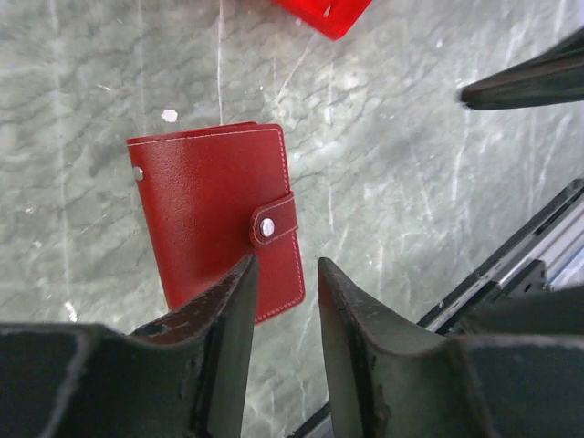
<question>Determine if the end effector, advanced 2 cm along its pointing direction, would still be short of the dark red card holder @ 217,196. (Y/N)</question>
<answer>Y</answer>
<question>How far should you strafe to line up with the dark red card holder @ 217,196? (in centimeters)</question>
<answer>Maybe 3.7 cm left.</answer>
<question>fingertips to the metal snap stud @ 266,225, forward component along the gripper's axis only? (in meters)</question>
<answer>0.035 m more.</answer>
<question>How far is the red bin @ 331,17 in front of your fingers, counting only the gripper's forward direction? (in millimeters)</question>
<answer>It's 116 mm.</answer>
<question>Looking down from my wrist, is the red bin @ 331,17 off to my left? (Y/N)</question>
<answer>N</answer>
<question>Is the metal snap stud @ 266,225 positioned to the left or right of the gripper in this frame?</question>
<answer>The metal snap stud @ 266,225? left.</answer>
